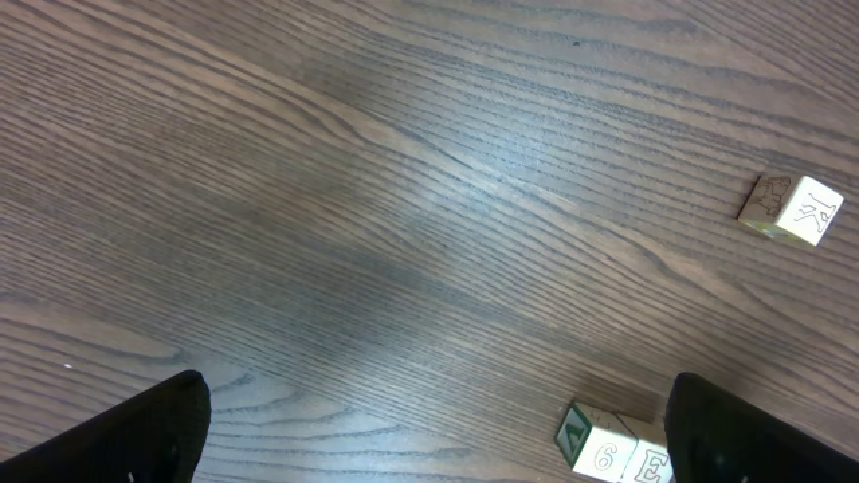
<question>Moving the cube at 646,462 which way, right or left, would make it more off-centre in the picture?</question>
<answer>right</answer>
<question>If the photo were cut along a vertical line running between the cube at 646,462 and the block at 792,207, which piece would hold the block at 792,207, the right or left one?</question>
<answer>right</answer>
<question>Which edge of the image, left or right, is the block at 792,207 closer to than the gripper is?</question>
<answer>right</answer>
